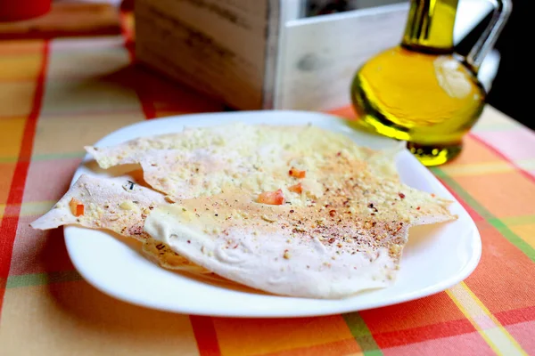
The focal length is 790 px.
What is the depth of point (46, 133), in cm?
68.4
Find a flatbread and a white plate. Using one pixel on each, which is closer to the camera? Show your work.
Flatbread: pixel (266, 206), depth ≈ 53.6 cm
White plate: pixel (204, 296), depth ≈ 45.6 cm
Comparison: 45.6 < 53.6
Answer: white plate
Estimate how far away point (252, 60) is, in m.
0.706
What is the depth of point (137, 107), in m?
0.752
